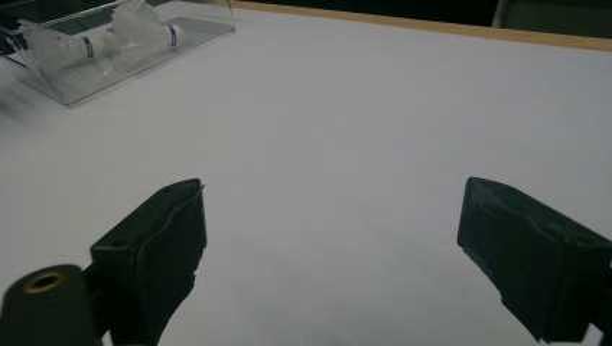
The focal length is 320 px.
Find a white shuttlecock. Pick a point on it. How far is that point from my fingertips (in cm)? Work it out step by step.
Where the fingertips would meet: pixel (330, 191), depth ≈ 11.2 cm
White shuttlecock: pixel (59, 49), depth ≈ 30.0 cm
Ahead = object depth - fingertip depth = 30.0 - 11.2 = 18.8 cm
Right of the fingertips ≈ -24.6 cm
Down from the fingertips ≈ -12.5 cm
Distance = √(ahead² + right² + down²) = √(18.8² + (-24.6)² + (-12.5)²) = 33.4 cm
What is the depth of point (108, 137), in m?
0.28
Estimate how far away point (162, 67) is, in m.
0.38
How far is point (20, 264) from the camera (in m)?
0.18
